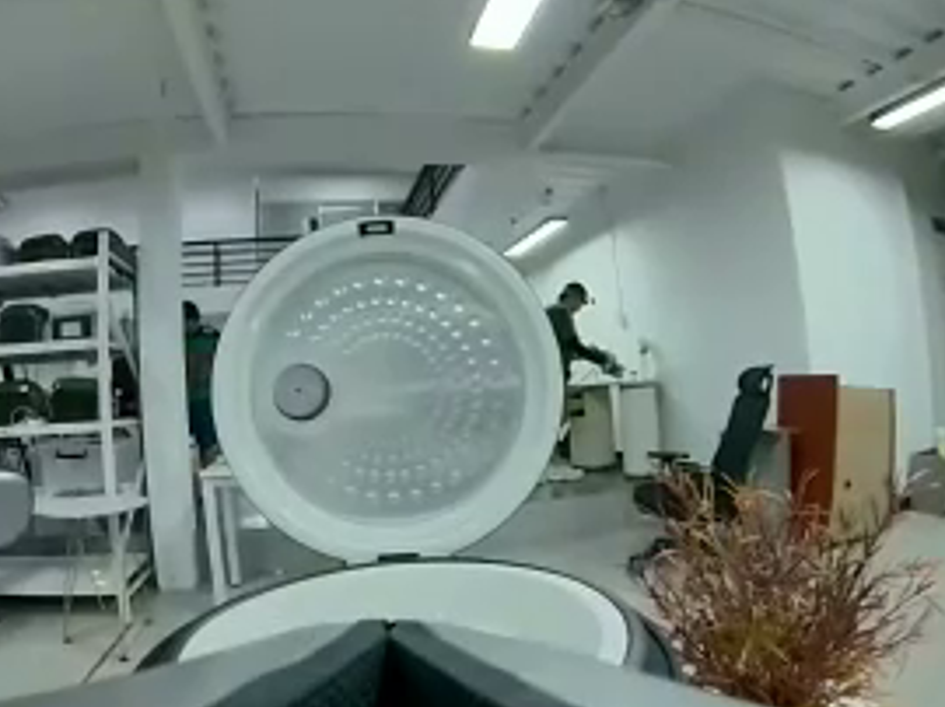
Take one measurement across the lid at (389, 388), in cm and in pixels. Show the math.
True size ≈ 26.7 cm
Edge pixels: (215, 388), (561, 388)
Size in the image = 561 - 215 = 346 px
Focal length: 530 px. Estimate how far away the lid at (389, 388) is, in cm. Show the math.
Depth = focal length * true size / size in the image = 530 * 26.7 / 346 = 40.9 cm
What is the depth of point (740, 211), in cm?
294.5
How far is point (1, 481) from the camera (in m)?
0.139
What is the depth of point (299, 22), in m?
2.256
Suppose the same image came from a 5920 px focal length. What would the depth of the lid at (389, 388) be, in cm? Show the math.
Depth = focal length * true size / size in the image = 5920 * 26.7 / 346 = 456.8 cm
